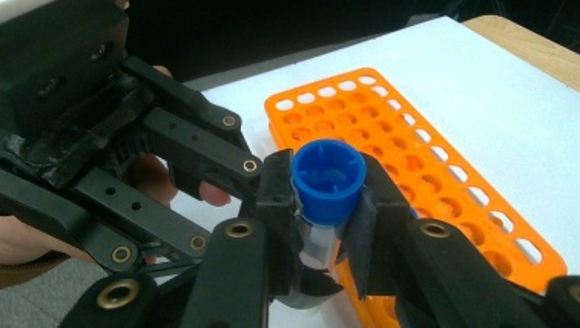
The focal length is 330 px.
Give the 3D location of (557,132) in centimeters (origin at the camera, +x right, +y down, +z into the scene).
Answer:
(26.6, -3.1, 33.3)

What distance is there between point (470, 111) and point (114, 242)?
37.3 centimetres

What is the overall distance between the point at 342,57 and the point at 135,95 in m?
0.37

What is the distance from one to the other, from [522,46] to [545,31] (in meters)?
1.06

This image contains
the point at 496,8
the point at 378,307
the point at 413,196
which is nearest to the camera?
the point at 378,307

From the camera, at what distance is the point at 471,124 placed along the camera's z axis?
13.81 inches

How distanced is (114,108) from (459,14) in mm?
1580

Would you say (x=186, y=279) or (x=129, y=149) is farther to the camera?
(x=129, y=149)

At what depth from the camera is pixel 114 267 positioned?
9.6 cm

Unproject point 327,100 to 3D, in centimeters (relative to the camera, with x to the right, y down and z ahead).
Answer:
(3.6, -6.2, 32.3)

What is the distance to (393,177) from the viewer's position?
0.26m

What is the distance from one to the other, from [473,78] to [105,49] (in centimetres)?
41.0

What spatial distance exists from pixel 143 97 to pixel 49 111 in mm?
33

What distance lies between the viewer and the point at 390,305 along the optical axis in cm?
19.7

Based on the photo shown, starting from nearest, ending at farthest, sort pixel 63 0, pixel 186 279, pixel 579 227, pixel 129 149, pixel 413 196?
1. pixel 186 279
2. pixel 63 0
3. pixel 129 149
4. pixel 413 196
5. pixel 579 227

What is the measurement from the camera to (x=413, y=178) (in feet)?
0.83

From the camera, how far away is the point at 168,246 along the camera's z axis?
0.334 feet

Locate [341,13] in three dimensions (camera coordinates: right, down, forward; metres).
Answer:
(0.165, -0.487, 1.067)

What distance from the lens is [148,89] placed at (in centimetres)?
13.0

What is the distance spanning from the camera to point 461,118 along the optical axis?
35.8 cm

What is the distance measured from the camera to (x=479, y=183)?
24.5cm

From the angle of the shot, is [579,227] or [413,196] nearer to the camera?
[413,196]

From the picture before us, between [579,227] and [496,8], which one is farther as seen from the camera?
[496,8]
